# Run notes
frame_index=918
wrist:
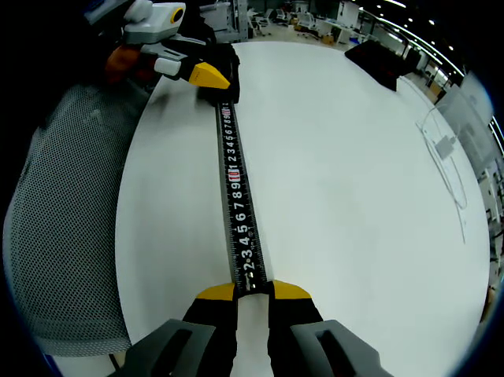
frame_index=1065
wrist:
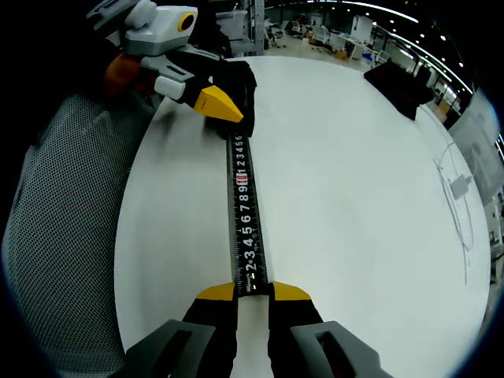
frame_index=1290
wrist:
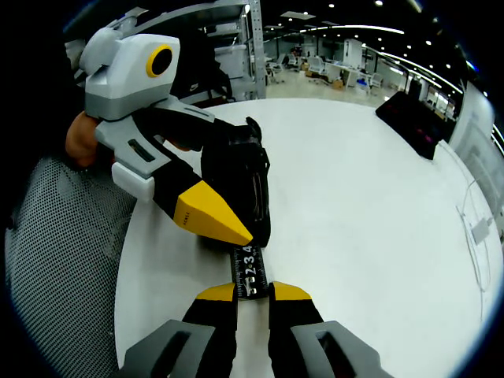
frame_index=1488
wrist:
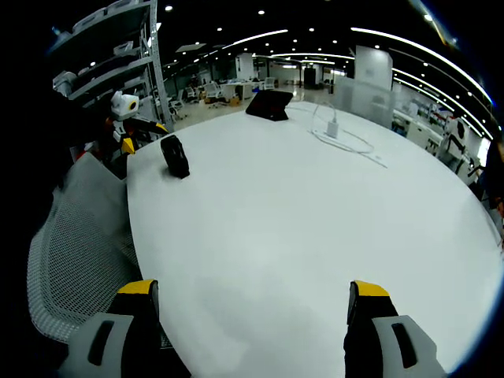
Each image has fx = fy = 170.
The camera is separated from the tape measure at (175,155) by 343 millimeters.
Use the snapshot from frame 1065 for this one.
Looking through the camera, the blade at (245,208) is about 135 millimeters away.
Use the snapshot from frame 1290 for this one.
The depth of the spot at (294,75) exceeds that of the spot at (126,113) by 3268 millimeters.
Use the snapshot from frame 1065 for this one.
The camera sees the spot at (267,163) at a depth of 173 millimeters.
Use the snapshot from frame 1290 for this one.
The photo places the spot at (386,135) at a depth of 259 millimeters.
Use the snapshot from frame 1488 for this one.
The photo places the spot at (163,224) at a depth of 249 millimeters.
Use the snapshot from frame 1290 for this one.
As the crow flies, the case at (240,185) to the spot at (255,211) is 23 millimeters.
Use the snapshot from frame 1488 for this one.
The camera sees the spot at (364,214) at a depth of 234 millimeters.
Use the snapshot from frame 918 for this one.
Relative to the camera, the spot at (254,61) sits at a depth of 252 millimeters.
